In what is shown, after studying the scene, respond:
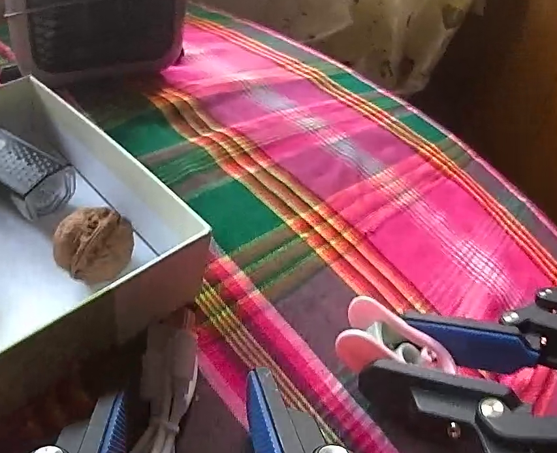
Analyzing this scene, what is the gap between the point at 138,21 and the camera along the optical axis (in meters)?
0.22

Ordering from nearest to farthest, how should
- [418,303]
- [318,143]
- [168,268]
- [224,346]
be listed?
[168,268] → [224,346] → [418,303] → [318,143]

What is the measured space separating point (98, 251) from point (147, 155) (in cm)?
9.0

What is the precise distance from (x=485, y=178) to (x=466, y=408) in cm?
23.0

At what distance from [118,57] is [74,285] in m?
0.17

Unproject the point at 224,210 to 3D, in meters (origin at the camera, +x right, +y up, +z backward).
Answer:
(-0.024, 0.007, -0.182)

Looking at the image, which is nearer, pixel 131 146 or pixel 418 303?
pixel 418 303

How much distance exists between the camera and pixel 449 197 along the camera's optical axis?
0.807 ft

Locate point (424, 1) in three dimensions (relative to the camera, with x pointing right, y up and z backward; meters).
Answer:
(0.298, 0.425, -0.646)

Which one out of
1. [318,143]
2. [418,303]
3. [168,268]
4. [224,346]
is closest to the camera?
[168,268]

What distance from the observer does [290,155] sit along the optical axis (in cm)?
22.8

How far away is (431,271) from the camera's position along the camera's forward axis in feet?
0.63

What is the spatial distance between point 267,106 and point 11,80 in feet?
0.61

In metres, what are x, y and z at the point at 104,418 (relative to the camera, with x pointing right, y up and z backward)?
(-0.039, -0.045, -0.080)

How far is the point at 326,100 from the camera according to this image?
297mm

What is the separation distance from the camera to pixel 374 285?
0.17 meters

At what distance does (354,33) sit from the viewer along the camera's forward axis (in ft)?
2.25

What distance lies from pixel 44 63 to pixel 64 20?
1.21 inches

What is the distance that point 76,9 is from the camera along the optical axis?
0.19 metres

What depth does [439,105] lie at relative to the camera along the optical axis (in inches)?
31.44

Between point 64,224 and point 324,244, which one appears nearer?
point 64,224

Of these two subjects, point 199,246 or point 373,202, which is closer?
point 199,246

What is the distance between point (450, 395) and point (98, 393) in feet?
0.36
